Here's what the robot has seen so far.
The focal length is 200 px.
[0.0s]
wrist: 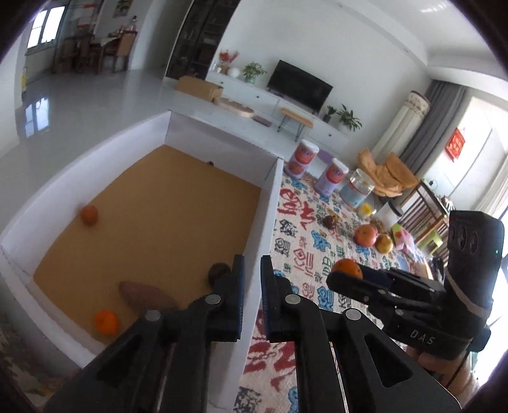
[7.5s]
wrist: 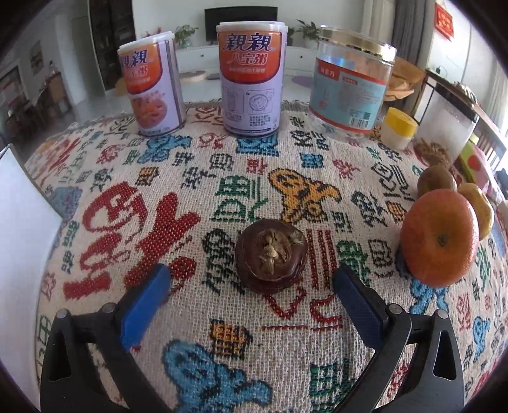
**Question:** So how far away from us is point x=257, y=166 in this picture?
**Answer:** Around 6.6 in.

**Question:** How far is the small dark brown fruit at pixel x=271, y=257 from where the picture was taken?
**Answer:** Around 3.7 in.

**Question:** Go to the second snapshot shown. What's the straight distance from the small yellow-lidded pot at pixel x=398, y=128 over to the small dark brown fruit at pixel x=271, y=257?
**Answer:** Around 9.0 in.

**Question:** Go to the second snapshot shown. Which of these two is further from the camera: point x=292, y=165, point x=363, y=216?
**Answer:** Point x=292, y=165.

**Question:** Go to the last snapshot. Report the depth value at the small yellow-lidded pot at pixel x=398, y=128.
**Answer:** Around 7.0 in.

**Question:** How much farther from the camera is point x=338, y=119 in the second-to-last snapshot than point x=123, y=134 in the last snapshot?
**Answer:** 92.1 in.

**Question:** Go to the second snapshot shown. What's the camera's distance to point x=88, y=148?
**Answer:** Around 7.9 in.

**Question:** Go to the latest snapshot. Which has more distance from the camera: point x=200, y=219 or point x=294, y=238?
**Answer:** Point x=200, y=219.

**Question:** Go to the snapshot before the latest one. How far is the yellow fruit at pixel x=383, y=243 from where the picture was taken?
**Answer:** Around 20.5 in.

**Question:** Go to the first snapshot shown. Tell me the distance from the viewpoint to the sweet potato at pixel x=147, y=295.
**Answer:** Around 8.0 in.

